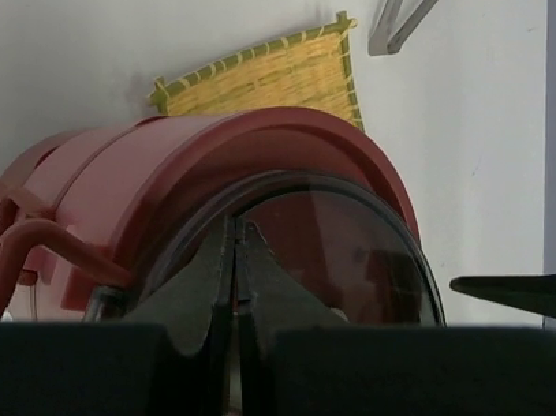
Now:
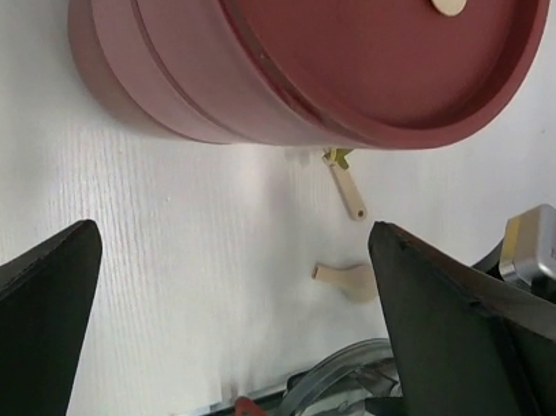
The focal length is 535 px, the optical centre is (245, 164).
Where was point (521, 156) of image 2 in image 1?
hidden
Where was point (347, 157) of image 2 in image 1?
hidden
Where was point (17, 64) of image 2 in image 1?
out of view
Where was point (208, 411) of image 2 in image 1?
out of view
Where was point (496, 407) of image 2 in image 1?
on the gripper
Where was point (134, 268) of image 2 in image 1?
out of view
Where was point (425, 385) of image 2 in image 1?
on the gripper
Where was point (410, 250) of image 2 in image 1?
on the gripper
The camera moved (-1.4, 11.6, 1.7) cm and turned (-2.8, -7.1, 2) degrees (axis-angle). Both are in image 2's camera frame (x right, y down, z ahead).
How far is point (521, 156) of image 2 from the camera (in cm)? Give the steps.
Same point in image 1: hidden, so can't triangulate
Depth ≈ 56.2 cm
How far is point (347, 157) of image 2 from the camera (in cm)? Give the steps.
Same point in image 1: hidden, so can't triangulate
Depth ≈ 45.1 cm
